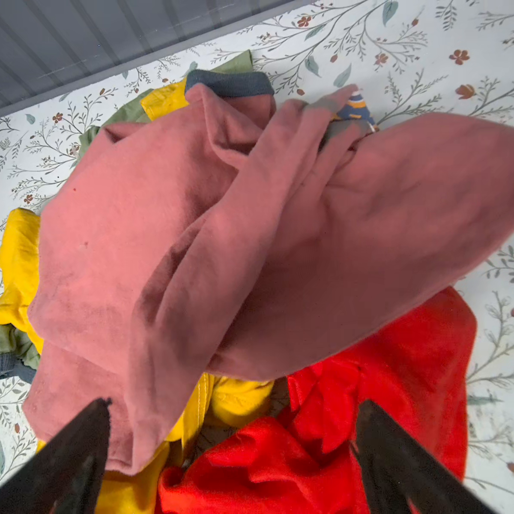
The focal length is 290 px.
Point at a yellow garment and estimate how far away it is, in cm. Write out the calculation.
Location: (18, 255)
Endpoints: (14, 326), (38, 216)
Size in pixels = sqrt((38 - 14)^2 + (326 - 216)^2) = 113 px
Real size ≈ 11.4 cm
Distance = focal length * real size / size in pixels = 290 * 11.4 / 113 = 29.3 cm
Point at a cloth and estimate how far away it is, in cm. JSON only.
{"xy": [258, 245], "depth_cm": 12.9}
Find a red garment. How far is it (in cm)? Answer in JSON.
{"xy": [286, 466], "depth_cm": 17.9}
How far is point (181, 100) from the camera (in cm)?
25.9
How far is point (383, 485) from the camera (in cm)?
8.2
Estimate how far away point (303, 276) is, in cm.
15.6
